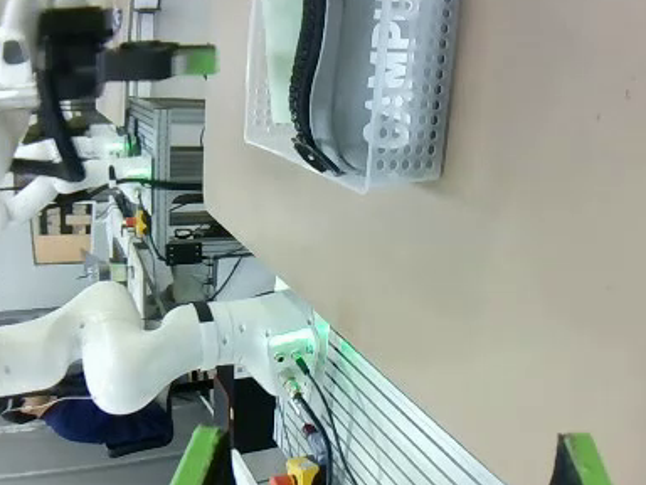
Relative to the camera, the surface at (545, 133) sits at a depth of 14.8 inches.
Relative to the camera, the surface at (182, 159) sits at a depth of 93.7 inches.
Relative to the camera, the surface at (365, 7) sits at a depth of 18.4 inches.
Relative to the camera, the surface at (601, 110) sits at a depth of 13.0 inches.
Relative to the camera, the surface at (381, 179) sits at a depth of 17.9 inches.
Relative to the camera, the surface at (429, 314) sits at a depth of 20.1 inches.
